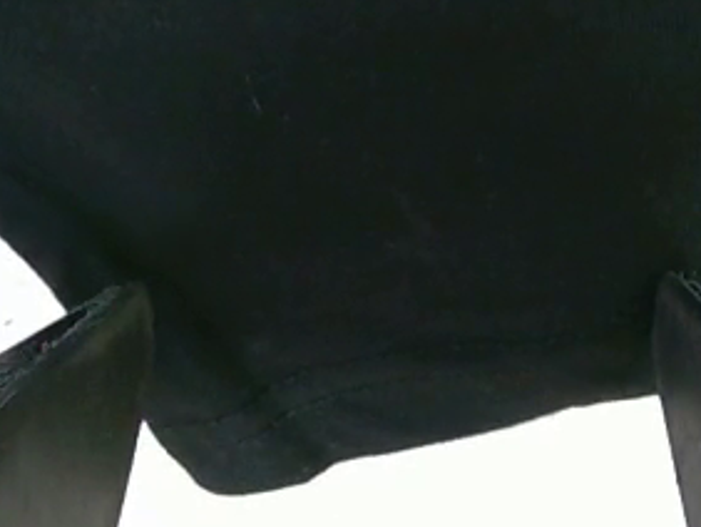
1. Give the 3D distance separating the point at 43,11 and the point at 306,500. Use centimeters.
Around 12.1 centimeters.
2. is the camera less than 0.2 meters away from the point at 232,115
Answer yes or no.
Yes.
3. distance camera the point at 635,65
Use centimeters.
It's roughly 11.5 centimeters from the lens.
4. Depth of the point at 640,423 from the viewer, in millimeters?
The depth is 174 millimeters.
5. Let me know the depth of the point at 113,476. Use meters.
Around 0.133 meters.
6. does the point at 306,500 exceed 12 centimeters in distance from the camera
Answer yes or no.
Yes.
